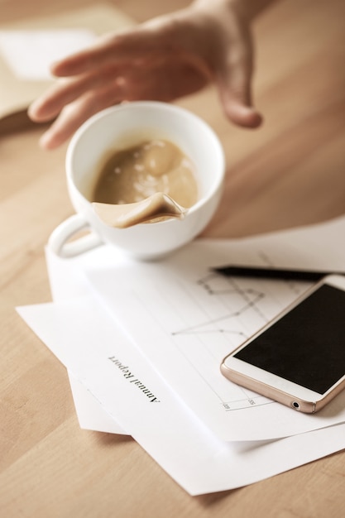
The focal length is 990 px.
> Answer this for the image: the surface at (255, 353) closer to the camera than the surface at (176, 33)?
Yes.
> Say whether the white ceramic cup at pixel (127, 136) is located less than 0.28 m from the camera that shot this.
No.
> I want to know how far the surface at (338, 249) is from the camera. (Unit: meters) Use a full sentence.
The camera sees the surface at (338, 249) at a depth of 0.614 m.
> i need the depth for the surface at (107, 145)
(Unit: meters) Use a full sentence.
In camera coordinates, the surface at (107, 145) has a depth of 0.598 m.
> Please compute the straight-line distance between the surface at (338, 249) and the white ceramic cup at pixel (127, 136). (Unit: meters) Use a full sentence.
The direct distance between the surface at (338, 249) and the white ceramic cup at pixel (127, 136) works out to 0.148 m.
